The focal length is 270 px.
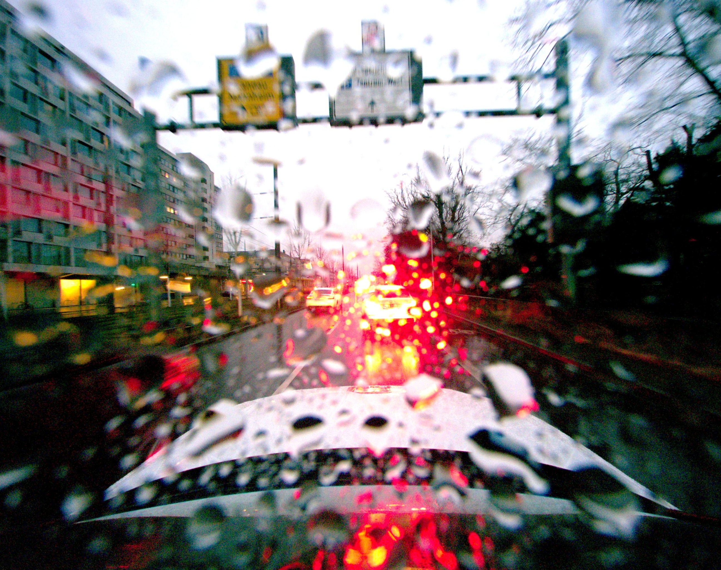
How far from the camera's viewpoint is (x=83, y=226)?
3562cm

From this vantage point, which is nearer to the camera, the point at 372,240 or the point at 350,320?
the point at 350,320

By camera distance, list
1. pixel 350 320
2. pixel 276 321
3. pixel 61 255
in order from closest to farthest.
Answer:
pixel 350 320 → pixel 276 321 → pixel 61 255

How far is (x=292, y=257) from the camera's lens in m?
22.2

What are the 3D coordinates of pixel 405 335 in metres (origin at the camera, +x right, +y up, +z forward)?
(1.21, -1.54, 8.11)

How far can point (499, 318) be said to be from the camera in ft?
32.2

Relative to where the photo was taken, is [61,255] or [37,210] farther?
[61,255]

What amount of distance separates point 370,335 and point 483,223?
9694mm

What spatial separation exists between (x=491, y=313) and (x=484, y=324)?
1703 mm

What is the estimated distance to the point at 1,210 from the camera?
27628 mm

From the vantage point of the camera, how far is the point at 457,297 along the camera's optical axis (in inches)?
574

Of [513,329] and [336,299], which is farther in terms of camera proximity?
[336,299]

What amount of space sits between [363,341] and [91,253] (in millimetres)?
47084

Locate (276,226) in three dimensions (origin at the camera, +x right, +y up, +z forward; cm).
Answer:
(-561, 355, 1707)

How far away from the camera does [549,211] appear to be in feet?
22.3

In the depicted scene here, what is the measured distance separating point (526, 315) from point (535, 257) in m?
6.74

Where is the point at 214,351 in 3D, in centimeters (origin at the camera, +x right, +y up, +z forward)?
(-358, -158, 640)

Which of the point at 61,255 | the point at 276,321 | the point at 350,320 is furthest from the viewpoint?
the point at 61,255

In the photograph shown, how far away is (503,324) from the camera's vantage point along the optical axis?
9299 millimetres

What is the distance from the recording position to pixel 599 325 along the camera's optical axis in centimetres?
548

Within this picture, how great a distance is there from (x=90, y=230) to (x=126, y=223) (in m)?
5.65

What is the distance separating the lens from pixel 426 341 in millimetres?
8010

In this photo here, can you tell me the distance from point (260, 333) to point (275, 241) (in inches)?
381
